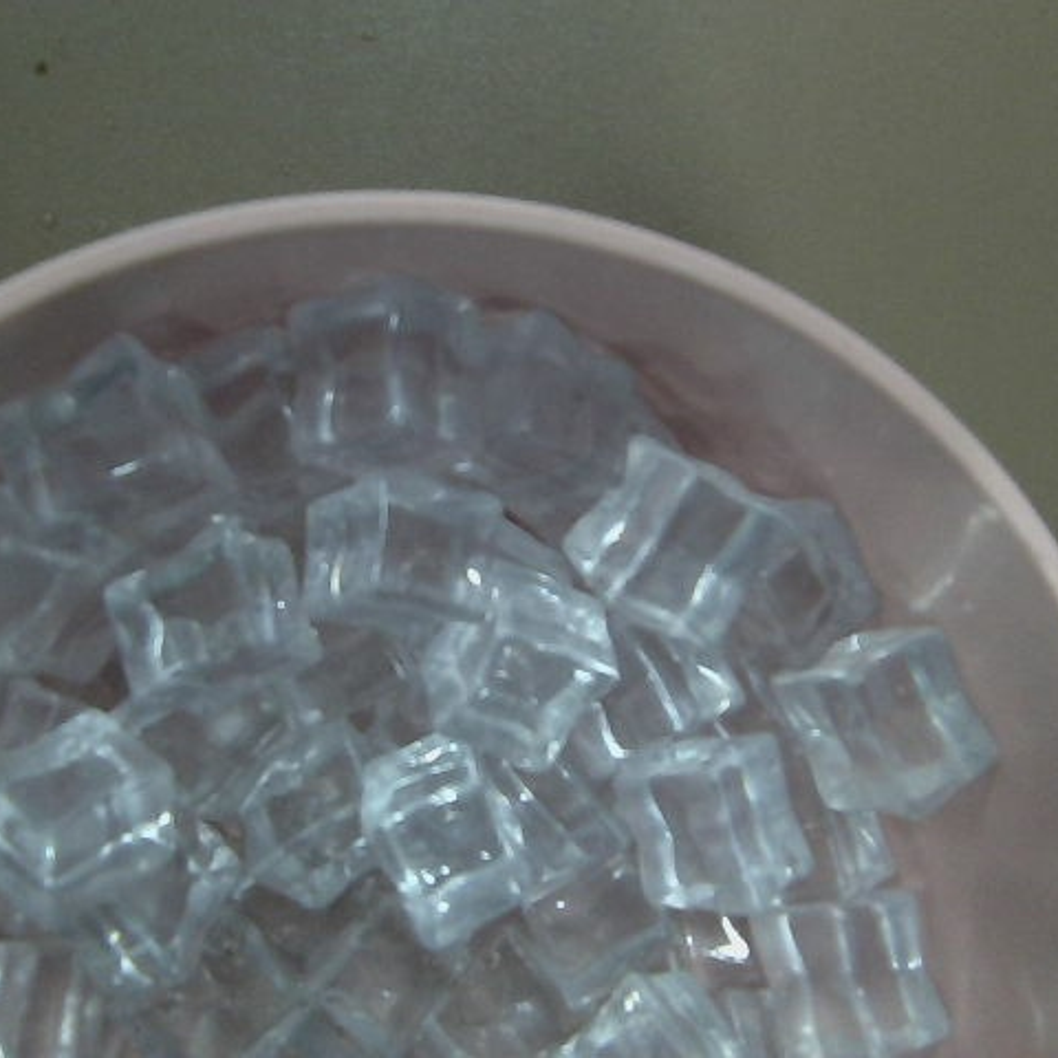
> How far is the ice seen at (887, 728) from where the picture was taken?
Approximately 16.0 cm.
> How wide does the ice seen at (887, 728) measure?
Approximately 2.6 cm.
